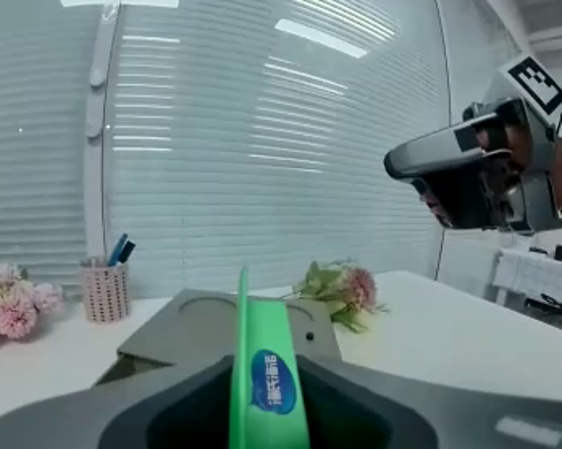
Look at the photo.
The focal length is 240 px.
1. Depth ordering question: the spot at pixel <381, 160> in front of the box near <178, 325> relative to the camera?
no
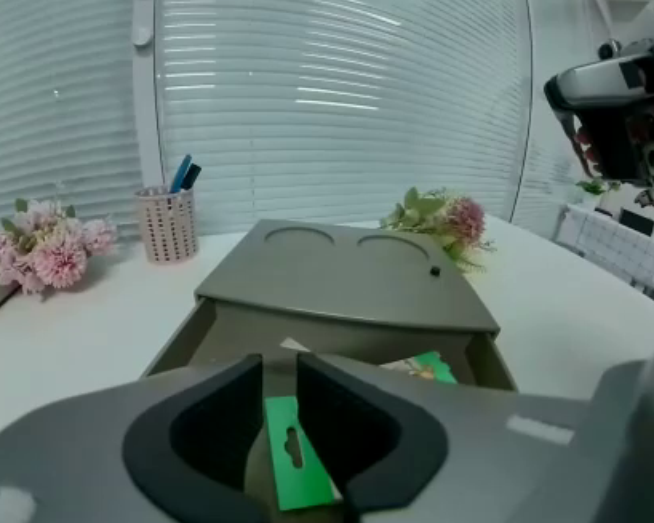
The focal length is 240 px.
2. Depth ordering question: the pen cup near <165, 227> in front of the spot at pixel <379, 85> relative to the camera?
yes
